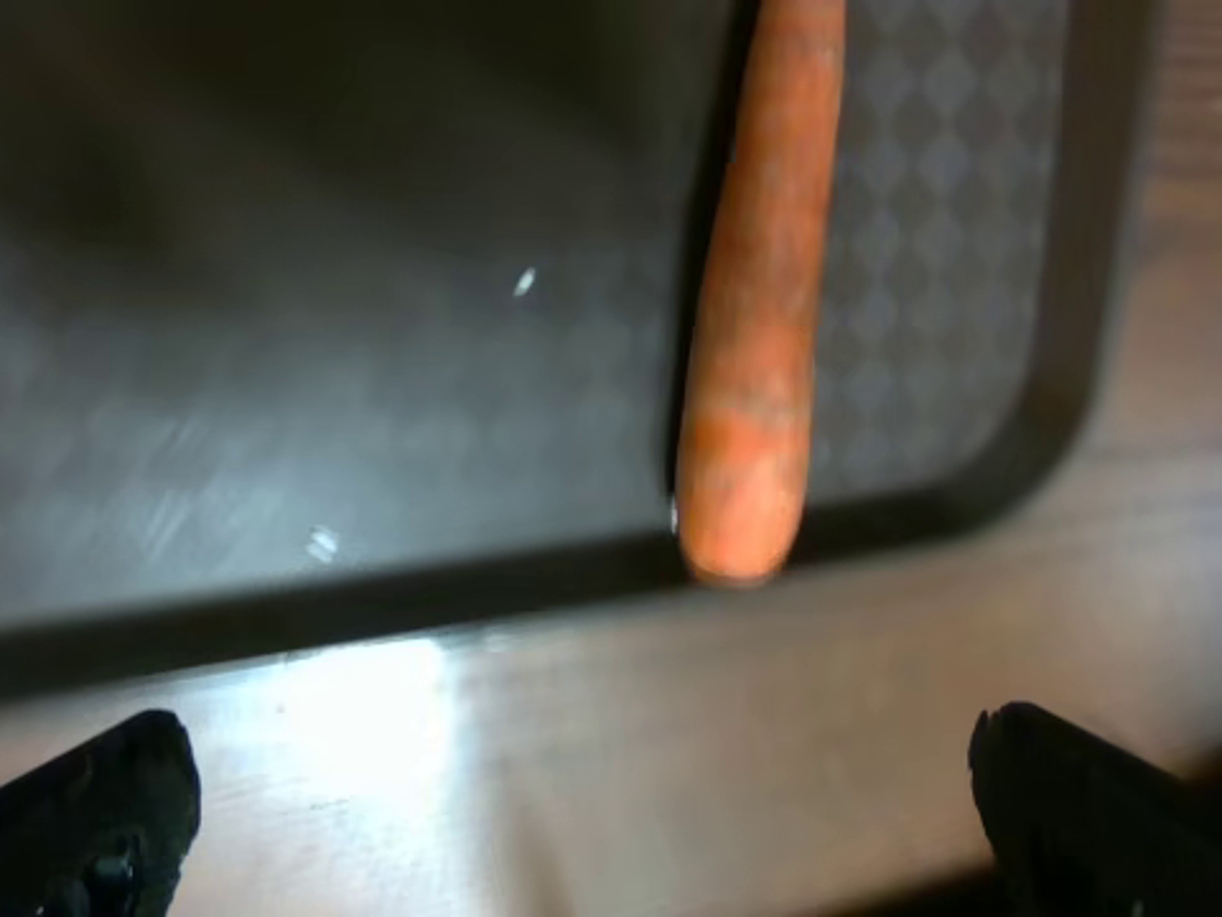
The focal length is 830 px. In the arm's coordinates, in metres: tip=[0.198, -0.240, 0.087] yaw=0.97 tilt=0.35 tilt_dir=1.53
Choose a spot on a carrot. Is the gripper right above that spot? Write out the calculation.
Carrot: pixel (752, 373)
Where the gripper would land: (446, 499)
Offset right in the picture ≈ 0.058 m
Offset up in the picture ≈ 0.030 m
Picture right, in the arm's axes = (cos(yaw), sin(yaw)) = (cos(0.97), sin(0.97)) = (0.565, 0.825)
Picture up, in the arm's axes = (-sin(yaw), cos(yaw)) = (-0.825, 0.565)
Move = offset right × picture right + offset up × picture up = 0.058 × (0.565, 0.825) + 0.030 × (-0.825, 0.565) = (0.008, 0.065) m
New position = tip + move = (0.198, -0.240) + (0.008, 0.065) = (0.206, -0.175) m
Distance to move = √(0.008² + 0.065²) = 0.065 m
Lined up (within 0.02 m)? 0.065 ≥ 0.02, so no
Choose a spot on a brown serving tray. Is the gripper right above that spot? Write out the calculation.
Brown serving tray: pixel (230, 271)
Where the gripper would land: (446, 499)
Offset right in the picture ≈ -0.040 m
Offset up in the picture ≈ 0.050 m
Picture right, in the arm's axes = (cos(yaw), sin(yaw)) = (cos(0.97), sin(0.97)) = (0.565, 0.825)
Picture up, in the arm's axes = (-sin(yaw), cos(yaw)) = (-0.825, 0.565)
Move = offset right × picture right + offset up × picture up = -0.040 × (0.565, 0.825) + 0.050 × (-0.825, 0.565) = (-0.064, -0.005) m
New position = tip + move = (0.198, -0.240) + (-0.064, -0.005) = (0.134, -0.245) m
Distance to move = √((-0.064)² + (-0.005)²) = 0.064 m
Lined up (within 0.02 m)? 0.064 ≥ 0.02, so no
